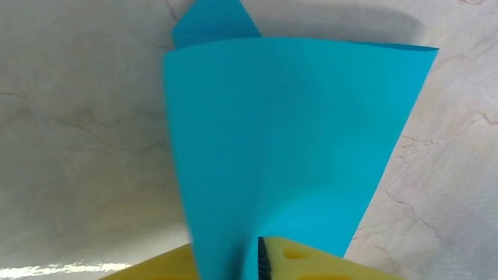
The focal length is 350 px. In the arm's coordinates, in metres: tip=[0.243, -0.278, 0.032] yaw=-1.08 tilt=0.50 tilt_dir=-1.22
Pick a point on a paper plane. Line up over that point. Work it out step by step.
Paper plane: at (272, 165)
Where the gripper would land: (218, 216)
Gap right in the image ~ 0.015 m
Gap up in the image ~ 0.017 m
Image right, in the arm's axes = (cos(yaw), sin(yaw)) = (cos(-1.08), sin(-1.08)) = (0.471, -0.882)
Image up, in the arm's axes = (-sin(yaw), cos(yaw)) = (0.882, 0.471)
Move = gap right * image right + gap up * image up = 0.015 * (0.471, -0.882) + 0.017 * (0.882, 0.471) = (0.022, -0.005) m
Target = tip + move = (0.243, -0.278) + (0.022, -0.005) = (0.265, -0.283) m
Length of the move = sqrt(0.022**2 + (-0.005)**2) = 0.023 m
Lined up already (within 0.02 m)? 0.023 >= 0.02, so no
